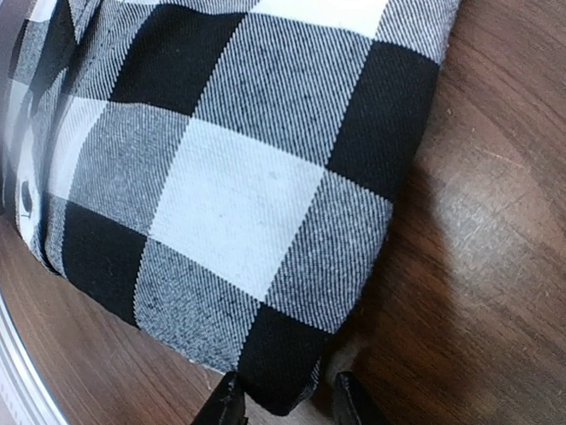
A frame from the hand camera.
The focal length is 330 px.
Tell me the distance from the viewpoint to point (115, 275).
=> 0.098 m
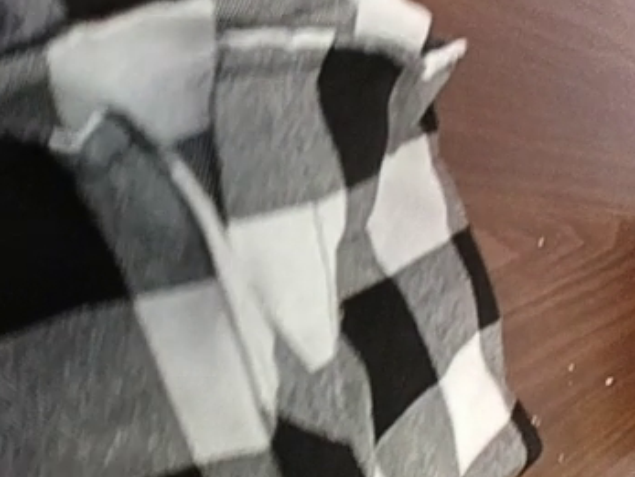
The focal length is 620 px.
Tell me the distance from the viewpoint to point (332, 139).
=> 0.152 m
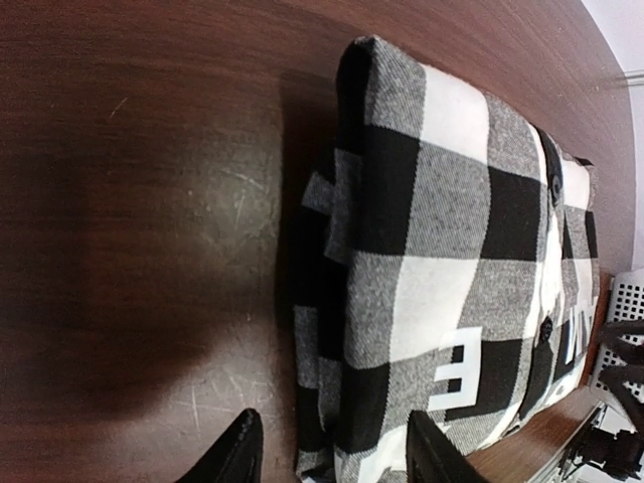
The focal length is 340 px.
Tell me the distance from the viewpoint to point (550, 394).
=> 0.167 m
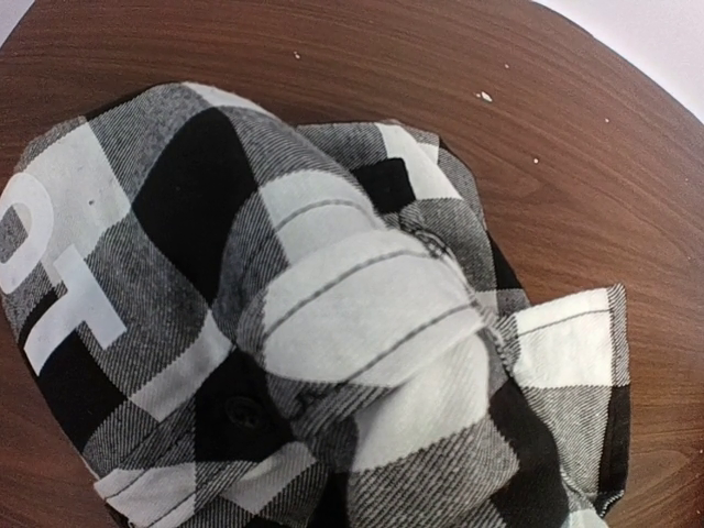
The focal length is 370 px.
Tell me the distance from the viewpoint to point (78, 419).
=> 0.068 m
